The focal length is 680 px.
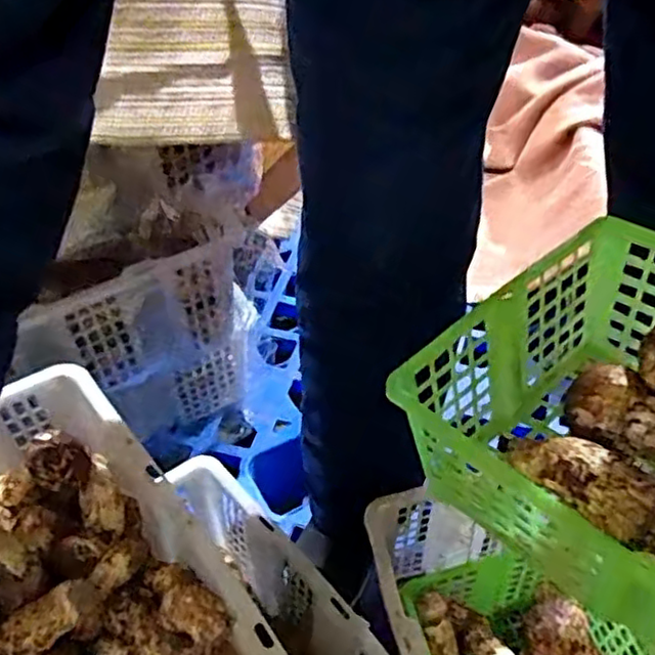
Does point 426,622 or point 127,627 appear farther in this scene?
point 426,622

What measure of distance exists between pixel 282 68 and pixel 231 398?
46.0 centimetres

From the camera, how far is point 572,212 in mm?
1048

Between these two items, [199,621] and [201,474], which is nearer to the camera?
[199,621]

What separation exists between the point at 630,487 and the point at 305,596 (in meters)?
0.385

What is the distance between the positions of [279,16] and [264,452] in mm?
537

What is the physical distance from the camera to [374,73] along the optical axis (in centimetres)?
47.1

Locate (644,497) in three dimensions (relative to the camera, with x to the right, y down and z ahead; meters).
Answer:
(0.169, 0.093, 0.350)

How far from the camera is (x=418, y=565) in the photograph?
0.741 m

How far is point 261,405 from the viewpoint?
932 mm

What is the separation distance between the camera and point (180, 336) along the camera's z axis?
0.779 metres

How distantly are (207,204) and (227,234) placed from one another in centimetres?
4.0

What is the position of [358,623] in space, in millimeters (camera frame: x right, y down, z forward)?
(28, 272, 581)

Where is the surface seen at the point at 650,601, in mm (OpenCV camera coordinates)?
(150, 128, 297)

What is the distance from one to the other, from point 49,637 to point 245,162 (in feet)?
1.638

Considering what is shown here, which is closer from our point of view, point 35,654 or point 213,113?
point 35,654

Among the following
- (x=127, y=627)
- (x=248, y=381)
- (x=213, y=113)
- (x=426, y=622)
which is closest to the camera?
(x=127, y=627)

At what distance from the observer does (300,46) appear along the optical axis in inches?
19.62

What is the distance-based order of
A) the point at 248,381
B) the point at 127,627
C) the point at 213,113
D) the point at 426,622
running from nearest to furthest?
the point at 127,627
the point at 213,113
the point at 426,622
the point at 248,381

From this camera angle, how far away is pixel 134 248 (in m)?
0.680

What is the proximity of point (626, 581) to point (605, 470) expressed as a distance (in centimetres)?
8.2

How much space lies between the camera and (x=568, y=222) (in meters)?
1.048

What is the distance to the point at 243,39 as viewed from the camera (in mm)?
560
